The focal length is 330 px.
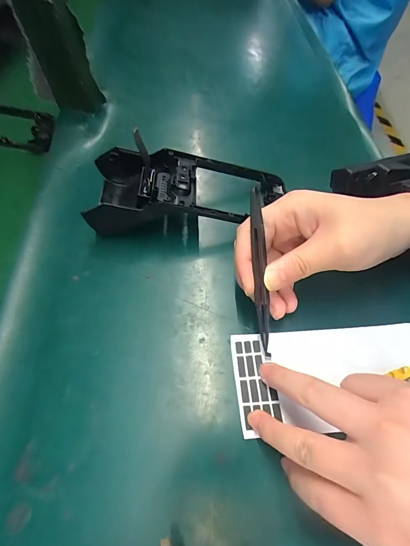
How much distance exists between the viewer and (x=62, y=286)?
0.894ft

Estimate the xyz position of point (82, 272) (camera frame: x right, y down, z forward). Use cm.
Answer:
(-10.4, 0.0, 28.1)

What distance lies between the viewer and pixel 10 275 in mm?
283

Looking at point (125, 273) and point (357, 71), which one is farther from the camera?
point (357, 71)

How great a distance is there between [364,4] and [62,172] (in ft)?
2.75

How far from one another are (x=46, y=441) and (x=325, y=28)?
96.5 cm

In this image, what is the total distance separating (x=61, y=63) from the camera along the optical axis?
0.35m

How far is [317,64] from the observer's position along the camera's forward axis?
0.49m

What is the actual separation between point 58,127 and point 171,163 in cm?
17.2

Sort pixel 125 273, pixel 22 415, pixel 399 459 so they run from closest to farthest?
pixel 399 459
pixel 22 415
pixel 125 273

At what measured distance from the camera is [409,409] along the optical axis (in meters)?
0.15

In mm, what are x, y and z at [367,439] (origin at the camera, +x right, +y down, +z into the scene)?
(75, 77, 153)

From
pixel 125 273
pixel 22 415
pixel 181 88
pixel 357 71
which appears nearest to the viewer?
pixel 22 415

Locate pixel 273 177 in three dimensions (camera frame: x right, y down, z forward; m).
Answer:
(0.069, -0.096, 0.333)

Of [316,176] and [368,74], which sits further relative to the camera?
[368,74]

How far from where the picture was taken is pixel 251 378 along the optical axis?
0.765 ft

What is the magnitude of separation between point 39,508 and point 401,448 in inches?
7.62

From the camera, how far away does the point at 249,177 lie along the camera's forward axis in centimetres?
33.2

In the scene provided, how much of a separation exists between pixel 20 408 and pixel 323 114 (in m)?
0.44

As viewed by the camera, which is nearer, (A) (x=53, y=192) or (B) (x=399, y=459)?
(B) (x=399, y=459)

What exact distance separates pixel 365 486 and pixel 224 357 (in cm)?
11.6

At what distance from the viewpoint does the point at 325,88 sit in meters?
0.45

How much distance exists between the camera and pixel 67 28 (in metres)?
0.34
